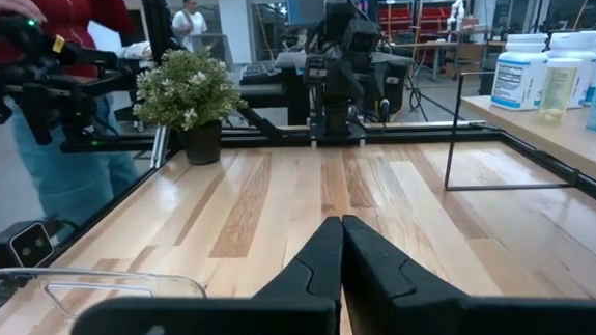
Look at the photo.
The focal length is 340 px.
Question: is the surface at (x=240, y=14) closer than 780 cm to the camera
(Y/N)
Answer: Y

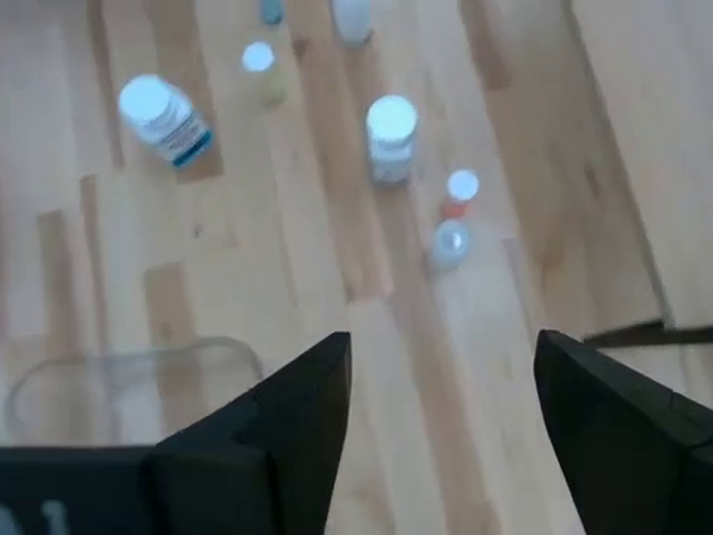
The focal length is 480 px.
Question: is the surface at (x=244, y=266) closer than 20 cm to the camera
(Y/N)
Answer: N

